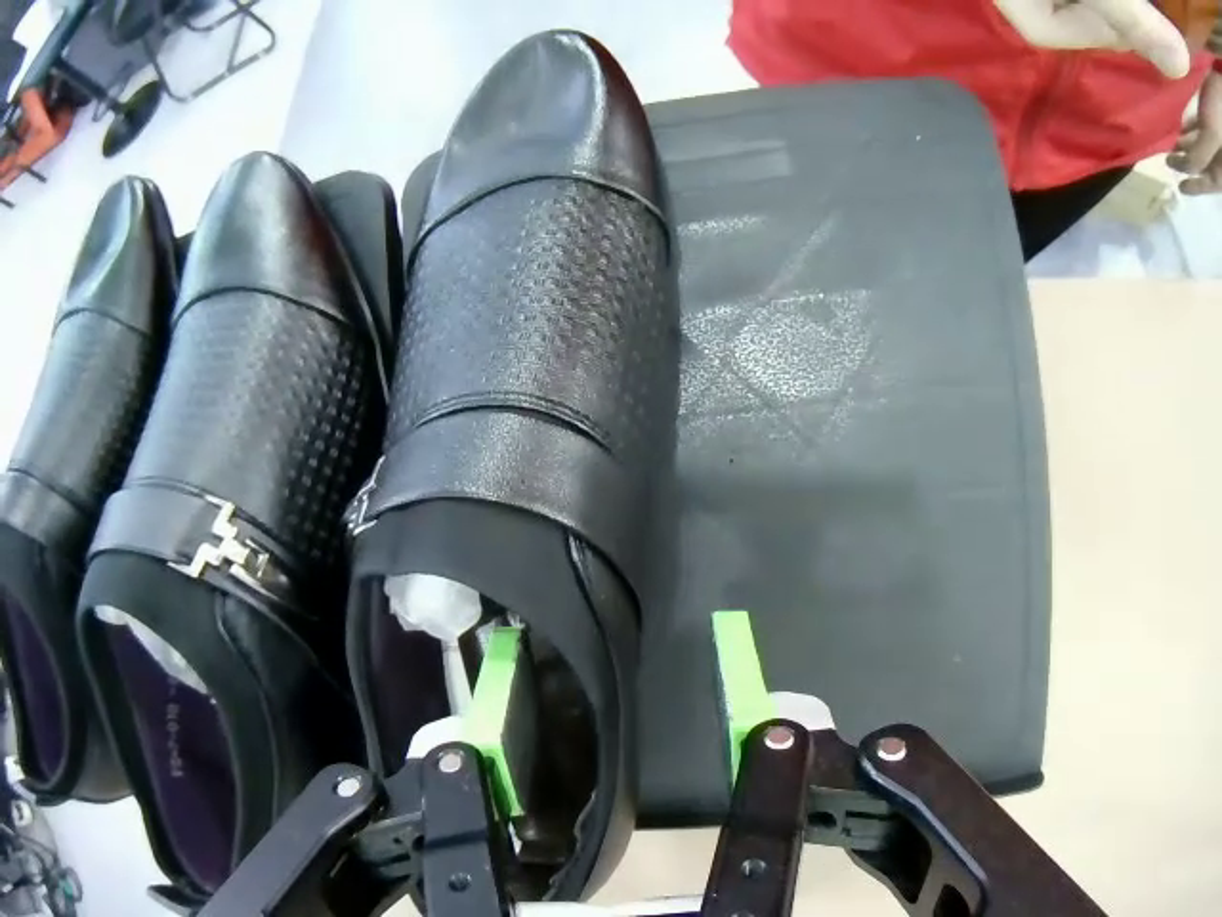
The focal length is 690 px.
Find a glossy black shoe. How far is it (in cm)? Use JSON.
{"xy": [527, 447], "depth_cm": 14.6}
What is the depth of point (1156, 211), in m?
0.993
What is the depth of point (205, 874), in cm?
17.0
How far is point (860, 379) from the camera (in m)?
0.209
